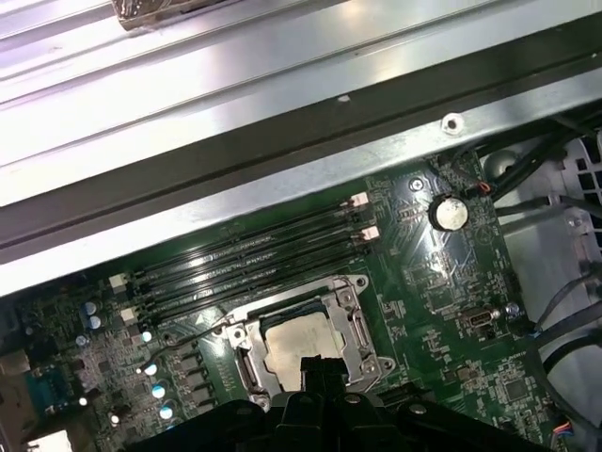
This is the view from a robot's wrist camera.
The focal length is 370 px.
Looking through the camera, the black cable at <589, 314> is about nineteen centimetres away.
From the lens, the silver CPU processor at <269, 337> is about twenty-three centimetres away.
